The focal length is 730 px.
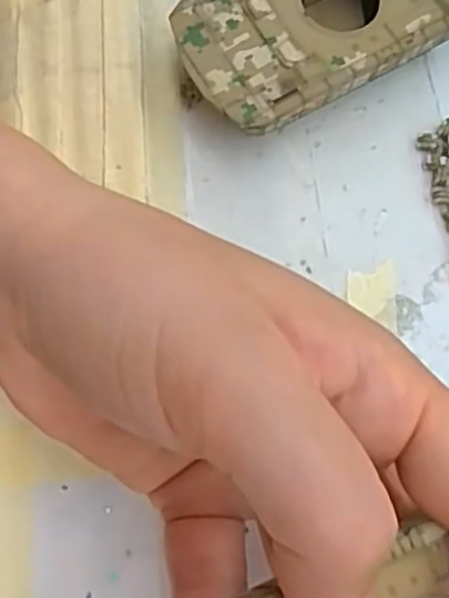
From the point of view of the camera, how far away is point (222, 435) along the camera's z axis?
0.117 meters

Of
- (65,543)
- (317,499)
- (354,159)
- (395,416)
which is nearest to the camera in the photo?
(317,499)

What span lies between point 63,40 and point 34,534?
15.0cm

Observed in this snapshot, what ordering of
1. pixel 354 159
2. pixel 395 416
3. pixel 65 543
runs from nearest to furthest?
pixel 395 416
pixel 65 543
pixel 354 159

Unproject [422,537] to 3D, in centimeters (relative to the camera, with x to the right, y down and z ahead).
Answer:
(4.0, 4.8, 15.5)

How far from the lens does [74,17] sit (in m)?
0.231

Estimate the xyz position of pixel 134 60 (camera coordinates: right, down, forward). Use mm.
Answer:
(-30, -78, 232)

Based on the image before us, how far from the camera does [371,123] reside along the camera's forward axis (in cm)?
24.1

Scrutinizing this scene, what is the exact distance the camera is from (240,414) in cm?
11.6

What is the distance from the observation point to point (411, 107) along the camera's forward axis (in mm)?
244

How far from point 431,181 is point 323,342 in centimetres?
11.2

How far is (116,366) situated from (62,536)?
9.3 centimetres

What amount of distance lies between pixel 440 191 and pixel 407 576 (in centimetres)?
12.7

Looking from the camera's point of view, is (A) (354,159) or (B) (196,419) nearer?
(B) (196,419)

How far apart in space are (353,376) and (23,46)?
155 mm

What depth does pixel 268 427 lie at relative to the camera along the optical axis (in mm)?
116

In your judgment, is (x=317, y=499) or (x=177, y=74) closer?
(x=317, y=499)

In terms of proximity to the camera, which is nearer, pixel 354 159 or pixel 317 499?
pixel 317 499

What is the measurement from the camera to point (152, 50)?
0.236 m

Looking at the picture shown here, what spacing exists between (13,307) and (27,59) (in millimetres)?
112

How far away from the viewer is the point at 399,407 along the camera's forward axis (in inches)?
5.97

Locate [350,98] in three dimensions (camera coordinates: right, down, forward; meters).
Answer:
(0.042, -0.068, 0.242)

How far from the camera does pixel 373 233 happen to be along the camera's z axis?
0.233 metres
